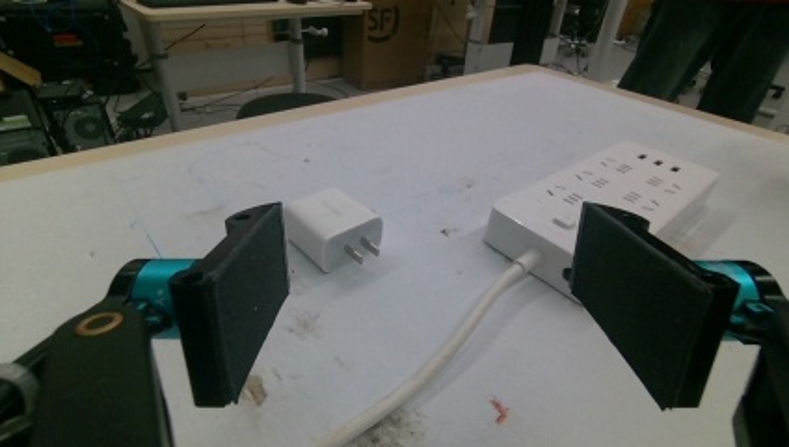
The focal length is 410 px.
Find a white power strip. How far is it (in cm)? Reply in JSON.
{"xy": [633, 179], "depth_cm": 32.4}
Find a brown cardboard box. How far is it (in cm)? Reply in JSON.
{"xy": [387, 32], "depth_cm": 256.4}
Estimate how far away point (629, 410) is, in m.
0.190
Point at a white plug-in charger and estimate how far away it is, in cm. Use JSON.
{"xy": [332, 226], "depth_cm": 24.9}
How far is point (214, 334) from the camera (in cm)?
6.6
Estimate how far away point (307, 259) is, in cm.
26.2
